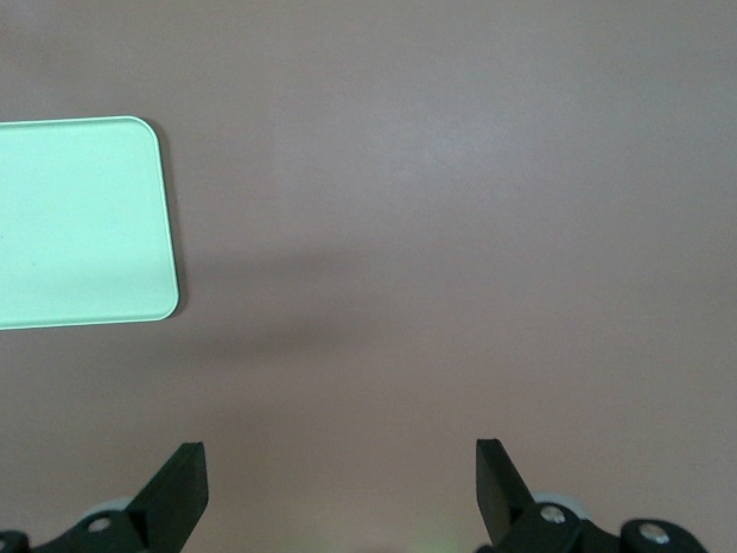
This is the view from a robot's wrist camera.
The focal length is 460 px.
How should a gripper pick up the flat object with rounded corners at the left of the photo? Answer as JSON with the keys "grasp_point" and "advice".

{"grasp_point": "rim", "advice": "Grip one edge gently and keep it level while lifting."}

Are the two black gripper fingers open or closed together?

The gripper fingers are open, with a wide gap between them.

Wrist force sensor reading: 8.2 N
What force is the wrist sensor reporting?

The wrist sensor is reporting a force of 8.2 N.

Based on this photo, what's the distance between point column 463, row 184 and the light-green tray @ column 74, row 220 (inches)?

20.2in

How far do you reckon point column 628, row 432 is from point column 471, row 240 (inches)?

14.9in

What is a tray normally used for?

Holding or carrying items

depth of the light-green tray @ column 74, row 220
Report lengths in inches.

23.7in

